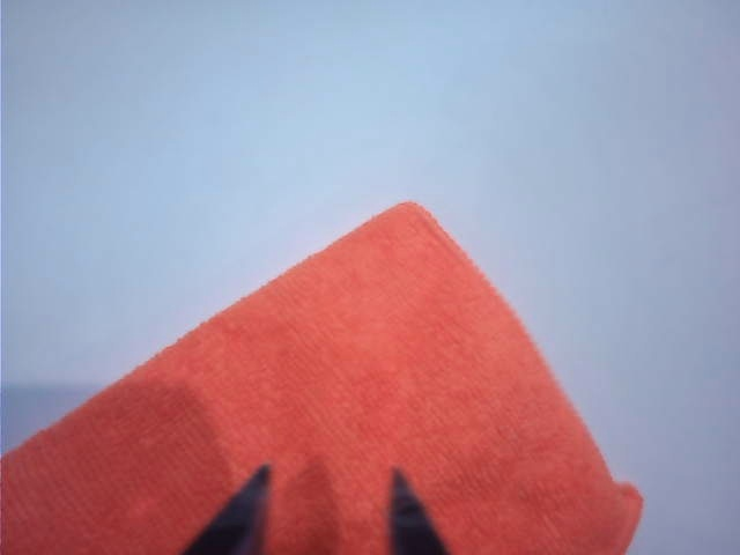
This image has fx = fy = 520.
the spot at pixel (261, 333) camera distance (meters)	0.16
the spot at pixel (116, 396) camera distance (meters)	0.15
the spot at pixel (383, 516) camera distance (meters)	0.15
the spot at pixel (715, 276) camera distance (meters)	0.22
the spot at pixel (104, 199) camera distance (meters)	0.18
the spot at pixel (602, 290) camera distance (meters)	0.21
